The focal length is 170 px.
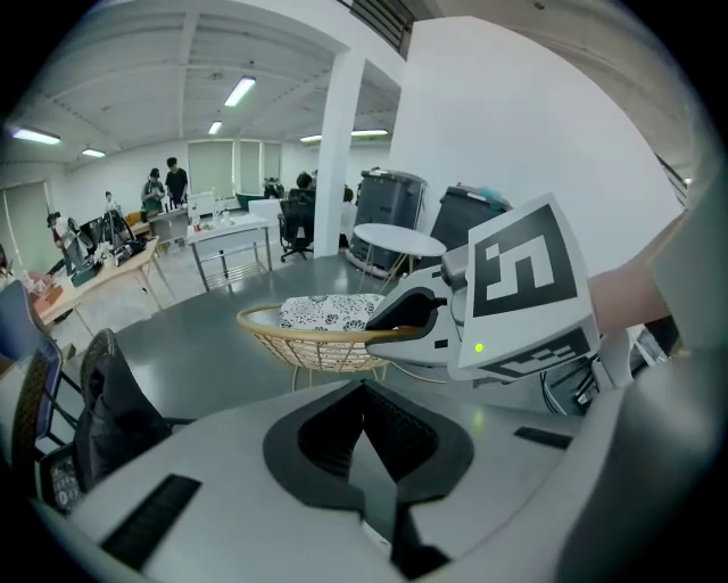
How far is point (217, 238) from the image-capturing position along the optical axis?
1081 millimetres

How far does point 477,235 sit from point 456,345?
0.08 metres

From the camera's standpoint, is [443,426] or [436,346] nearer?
[443,426]

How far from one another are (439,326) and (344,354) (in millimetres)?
141

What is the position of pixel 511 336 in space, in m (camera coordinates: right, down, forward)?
(0.063, 0.019, 0.059)

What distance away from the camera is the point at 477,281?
8.9 cm

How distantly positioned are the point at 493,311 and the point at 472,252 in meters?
0.05

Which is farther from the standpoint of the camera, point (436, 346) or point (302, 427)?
point (436, 346)

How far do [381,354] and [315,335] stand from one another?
0.256 ft

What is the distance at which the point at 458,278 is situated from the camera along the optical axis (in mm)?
110

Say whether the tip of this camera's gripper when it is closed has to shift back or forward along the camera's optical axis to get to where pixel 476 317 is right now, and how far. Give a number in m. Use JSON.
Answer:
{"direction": "back", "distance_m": 0.029}

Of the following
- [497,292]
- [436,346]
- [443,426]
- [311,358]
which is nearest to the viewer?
[443,426]

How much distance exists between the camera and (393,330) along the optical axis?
201 mm

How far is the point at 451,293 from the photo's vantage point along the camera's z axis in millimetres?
137

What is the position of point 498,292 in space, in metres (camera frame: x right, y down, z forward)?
(0.067, 0.000, 0.072)

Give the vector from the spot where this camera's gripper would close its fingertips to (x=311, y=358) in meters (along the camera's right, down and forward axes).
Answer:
(-0.085, 0.043, 0.127)

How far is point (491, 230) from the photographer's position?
0.296 ft

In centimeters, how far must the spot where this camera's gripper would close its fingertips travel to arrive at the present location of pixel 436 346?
5.5

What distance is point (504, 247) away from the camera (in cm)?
7.7

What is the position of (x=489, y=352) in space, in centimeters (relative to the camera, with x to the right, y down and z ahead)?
(5.7, 2.7, 6.6)

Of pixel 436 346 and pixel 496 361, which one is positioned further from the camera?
pixel 436 346

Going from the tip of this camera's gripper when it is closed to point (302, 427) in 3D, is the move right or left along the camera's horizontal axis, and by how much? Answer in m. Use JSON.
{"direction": "left", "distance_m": 0.033}

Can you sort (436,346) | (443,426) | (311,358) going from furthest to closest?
(311,358) → (436,346) → (443,426)

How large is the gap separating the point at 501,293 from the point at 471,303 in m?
0.02

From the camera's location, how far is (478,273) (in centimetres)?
9.0

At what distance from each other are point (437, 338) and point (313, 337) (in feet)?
0.43

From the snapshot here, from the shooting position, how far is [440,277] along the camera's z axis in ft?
0.50
